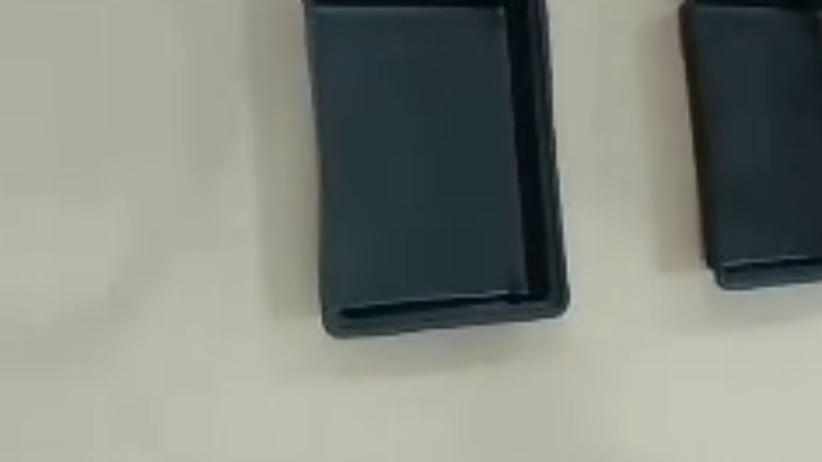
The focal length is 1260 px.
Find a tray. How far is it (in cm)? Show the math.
Location: (428, 61)
Edge pixels: (318, 154), (549, 140)
Apparent span = sqrt((549 - 318)^2 + (154 - 140)^2) = 231 px
True span: about 12.7 cm
Depth = focal length * true span / apparent span = 1260 * 12.7 / 231 = 69.3 cm
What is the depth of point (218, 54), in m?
0.627
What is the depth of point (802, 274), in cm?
75.7
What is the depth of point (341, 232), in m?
0.662
